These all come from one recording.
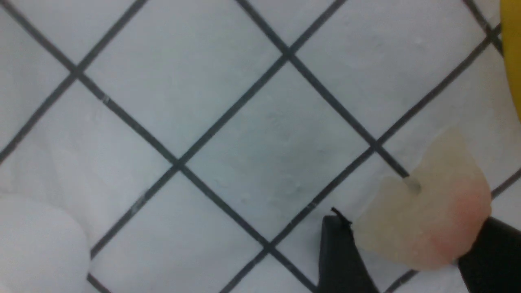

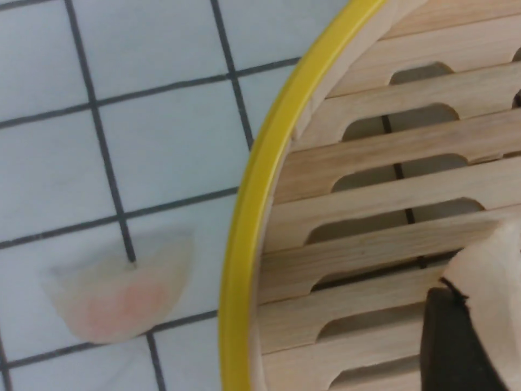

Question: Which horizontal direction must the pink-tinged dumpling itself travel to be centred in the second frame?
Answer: Right.

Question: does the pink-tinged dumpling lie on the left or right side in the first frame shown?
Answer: Right.

